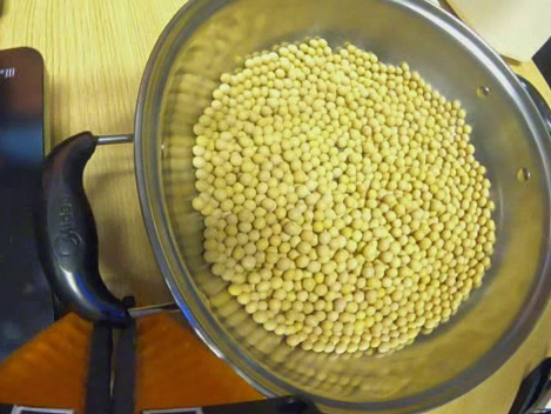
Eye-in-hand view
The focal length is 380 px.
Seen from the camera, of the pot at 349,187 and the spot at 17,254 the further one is the pot at 349,187.
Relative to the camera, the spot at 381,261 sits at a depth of 0.19 meters.
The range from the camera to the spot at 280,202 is 0.18 meters.
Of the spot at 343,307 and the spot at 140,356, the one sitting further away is the spot at 343,307.
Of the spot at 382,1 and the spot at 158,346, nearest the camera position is the spot at 158,346.
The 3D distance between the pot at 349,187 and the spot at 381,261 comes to 0.05 meters.
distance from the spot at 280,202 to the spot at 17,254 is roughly 0.12 meters
